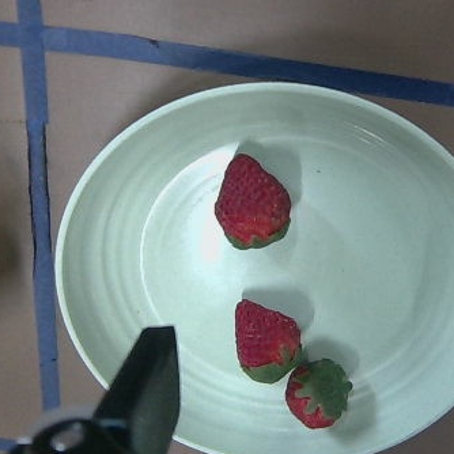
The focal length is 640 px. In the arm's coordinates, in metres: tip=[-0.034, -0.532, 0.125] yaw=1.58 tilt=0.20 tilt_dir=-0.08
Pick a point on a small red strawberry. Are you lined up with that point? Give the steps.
Small red strawberry: at (318, 385)
Where the gripper would land: (360, 163)
Error right in the picture ~ -0.020 m
Error up in the picture ~ -0.107 m
Picture right, in the arm's axes = (cos(yaw), sin(yaw)) = (cos(1.58), sin(1.58)) = (-0.009, 1.000)
Picture up, in the arm's axes = (-sin(yaw), cos(yaw)) = (-1.000, -0.009)
Move = error right * picture right + error up * picture up = -0.020 * (-0.009, 1.000) + (-0.107) * (-1.000, -0.009) = (0.107, -0.019) m
Goal = tip + move = (-0.034, -0.532) + (0.107, -0.019) = (0.073, -0.551) m
Length of the move = sqrt(0.107**2 + (-0.019)**2) = 0.109 m
Lined up (within 0.02 m)? 0.109 >= 0.02, so no
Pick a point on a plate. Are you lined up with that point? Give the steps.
Plate: at (388, 272)
Where the gripper would land: (360, 163)
Error right in the picture ~ 0.012 m
Error up in the picture ~ -0.056 m
Picture right, in the arm's axes = (cos(yaw), sin(yaw)) = (cos(1.58), sin(1.58)) = (-0.009, 1.000)
Picture up, in the arm's axes = (-sin(yaw), cos(yaw)) = (-1.000, -0.009)
Move = error right * picture right + error up * picture up = 0.012 * (-0.009, 1.000) + (-0.056) * (-1.000, -0.009) = (0.056, 0.013) m
Goal = tip + move = (-0.034, -0.532) + (0.056, 0.013) = (0.022, -0.519) m
Length of the move = sqrt(0.056**2 + 0.013**2) = 0.057 m
Lined up (within 0.02 m)? 0.057 >= 0.02, so no
